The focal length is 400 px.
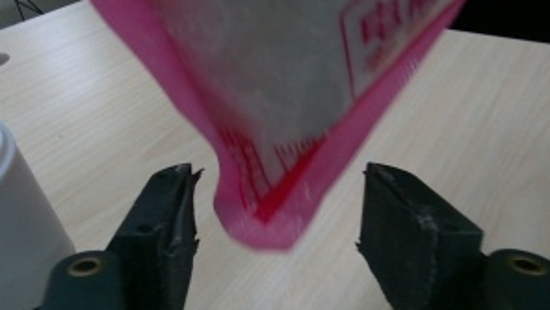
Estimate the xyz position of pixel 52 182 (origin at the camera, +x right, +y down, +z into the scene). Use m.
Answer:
(-0.128, 0.016, 0.223)

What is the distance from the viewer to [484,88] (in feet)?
0.943

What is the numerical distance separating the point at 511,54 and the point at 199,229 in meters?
0.283

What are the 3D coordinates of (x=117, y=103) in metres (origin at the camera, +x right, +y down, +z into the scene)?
(-0.118, -0.039, 0.295)

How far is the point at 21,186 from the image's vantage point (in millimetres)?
74

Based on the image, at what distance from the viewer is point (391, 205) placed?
0.288 feet

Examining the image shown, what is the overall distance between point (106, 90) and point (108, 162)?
0.100 meters

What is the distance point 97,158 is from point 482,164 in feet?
0.720

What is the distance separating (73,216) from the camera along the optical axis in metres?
0.200

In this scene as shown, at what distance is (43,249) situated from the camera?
0.076 m

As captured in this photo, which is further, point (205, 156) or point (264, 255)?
point (205, 156)

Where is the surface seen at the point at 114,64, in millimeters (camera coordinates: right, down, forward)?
(-143, -81, 351)

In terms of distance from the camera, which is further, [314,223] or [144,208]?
[314,223]

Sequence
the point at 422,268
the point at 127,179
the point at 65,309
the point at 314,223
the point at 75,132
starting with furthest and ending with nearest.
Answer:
the point at 75,132 > the point at 127,179 > the point at 314,223 > the point at 422,268 > the point at 65,309

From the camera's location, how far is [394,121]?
0.850 ft

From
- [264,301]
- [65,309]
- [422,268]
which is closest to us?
[65,309]

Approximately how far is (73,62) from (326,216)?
0.291 m

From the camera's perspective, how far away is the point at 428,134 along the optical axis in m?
0.246

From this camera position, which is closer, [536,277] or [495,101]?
[536,277]

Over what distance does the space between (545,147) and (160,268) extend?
23.6 centimetres

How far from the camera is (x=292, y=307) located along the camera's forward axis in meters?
0.158

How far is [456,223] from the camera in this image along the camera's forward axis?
7.2cm

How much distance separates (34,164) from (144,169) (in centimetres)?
7.3
